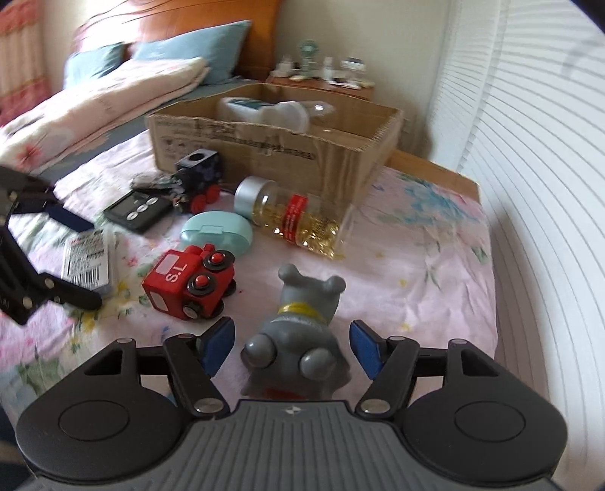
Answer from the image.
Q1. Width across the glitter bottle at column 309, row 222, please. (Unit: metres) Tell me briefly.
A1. About 0.037 metres.

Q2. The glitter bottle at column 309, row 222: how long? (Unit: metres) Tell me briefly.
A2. Around 0.098 metres, longest side.

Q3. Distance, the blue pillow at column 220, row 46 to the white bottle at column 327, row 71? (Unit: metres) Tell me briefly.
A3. 0.519 metres or so.

